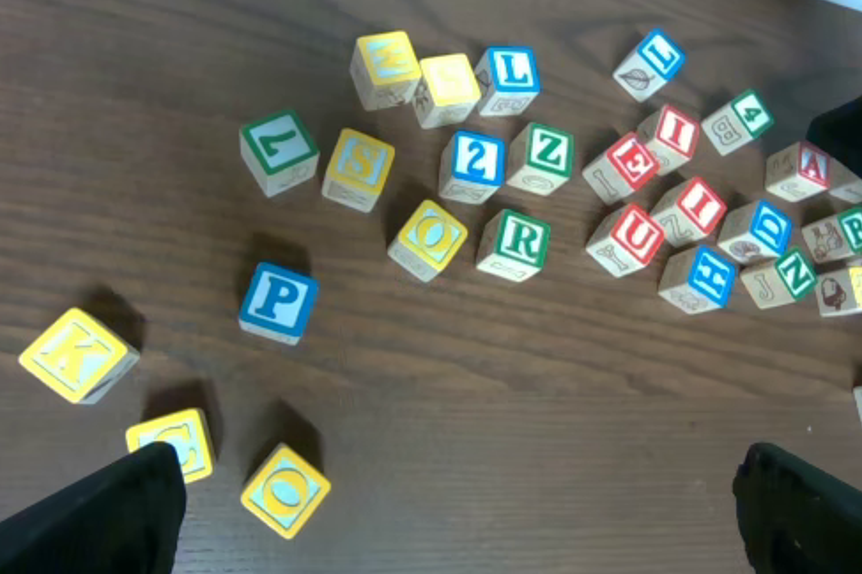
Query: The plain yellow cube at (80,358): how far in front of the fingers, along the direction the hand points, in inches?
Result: Looks like 5.1 inches.
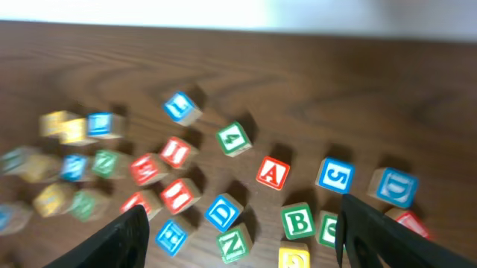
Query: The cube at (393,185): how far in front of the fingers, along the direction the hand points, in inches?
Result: Looks like 4.8 inches.
